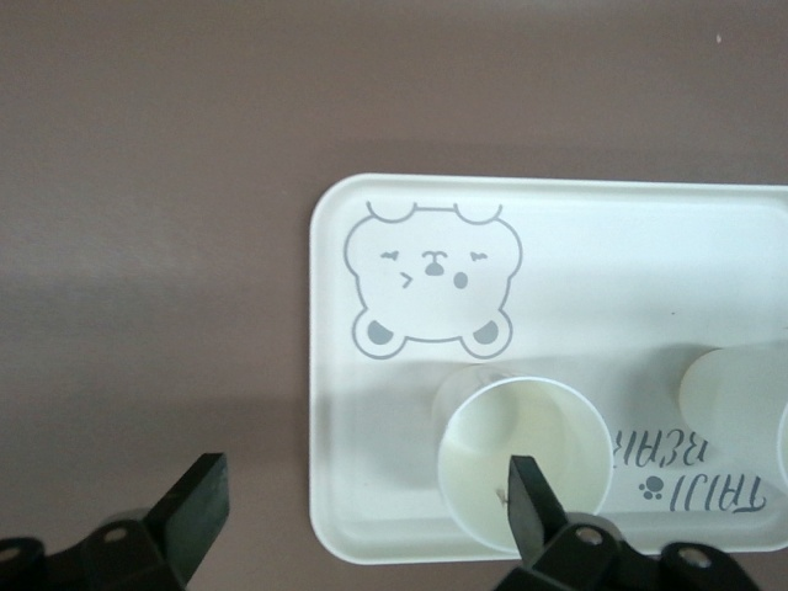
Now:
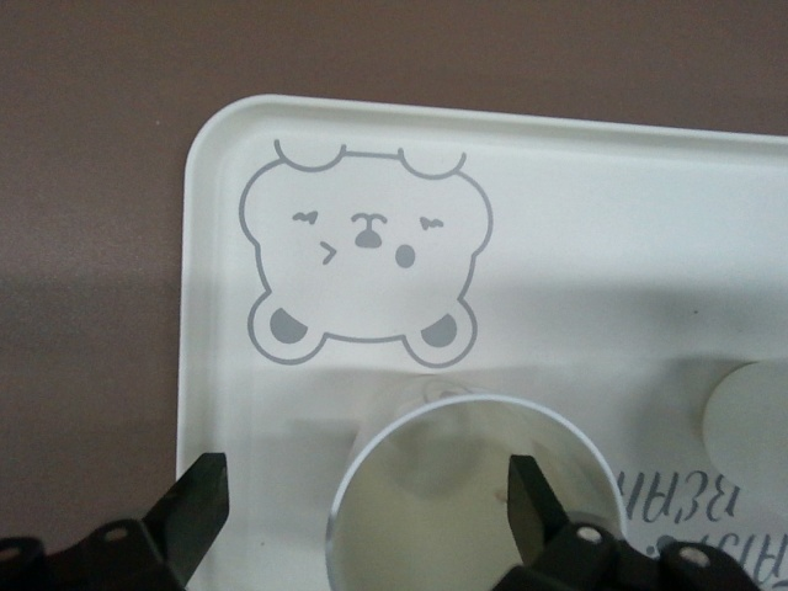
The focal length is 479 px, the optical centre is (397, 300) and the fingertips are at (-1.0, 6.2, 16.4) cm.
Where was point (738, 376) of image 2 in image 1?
[705, 359]
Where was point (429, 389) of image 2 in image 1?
[481, 375]
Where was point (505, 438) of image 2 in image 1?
[535, 407]
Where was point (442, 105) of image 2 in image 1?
[484, 170]
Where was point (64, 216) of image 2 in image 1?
[224, 261]
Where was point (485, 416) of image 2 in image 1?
[522, 391]
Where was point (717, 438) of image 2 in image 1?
[690, 405]
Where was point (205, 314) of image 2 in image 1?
[323, 326]
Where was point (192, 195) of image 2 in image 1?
[314, 245]
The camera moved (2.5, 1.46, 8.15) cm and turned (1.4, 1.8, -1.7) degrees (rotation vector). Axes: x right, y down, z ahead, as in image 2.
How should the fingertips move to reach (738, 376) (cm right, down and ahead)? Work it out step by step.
Match in image 1: (705, 359)
Lens distortion: small
Corrected for the turn = (705, 359) rotated by (-1.4, -1.8, 1.7) degrees = (683, 378)
Parallax in x = 683 - 738 = -55 px
Pixels from centre = 683 - 397 = 286 px
Depth = (focal length * move right - pixels from centre * move ahead) / parallax = (479 * 2.5 - 286 * 8.15) / (-55) = (1197.5 - 2330.9) / (-55) = -1133.4 / (-55) = 20.6 cm
Right of the camera ~ 14.9 cm
Down from the camera ~ 3.3 cm
From the fingertips = (right, down, depth) - fingertips = (14.9, 3.3, 20.6) - (-1.0, 6.2, 16.4) = (15.9, -2.9, 4.2) cm
Between the fingers? no
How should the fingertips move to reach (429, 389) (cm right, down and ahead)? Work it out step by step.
Match in image 1: (481, 375)
Lens distortion: small
Corrected for the turn = (481, 375) rotated by (-1.4, -1.8, 1.7) degrees = (463, 389)
Parallax in x = 463 - 429 = 34 px
Pixels from centre = 463 - 397 = 66 px
Depth = (focal length * move right - pixels from centre * move ahead) / parallax = (479 * 2.5 - 66 * 8.15) / 34 = (1197.5 - 537.9) / 34 = 659.6 / 34 = 19.4 cm
Right of the camera = (x - centre x) * depth / focal length = (429 - 397) * 19.4 / 479 = 1.3 cm
Down from the camera = (y - centre y) * depth / focal length = (389 - 300) * 19.4 / 479 = 3.6 cm
From the fingertips = (right, down, depth) - fingertips = (1.3, 3.6, 19.4) - (-1.0, 6.2, 16.4) = (2.3, -2.6, 3.0) cm
Between the fingers? no
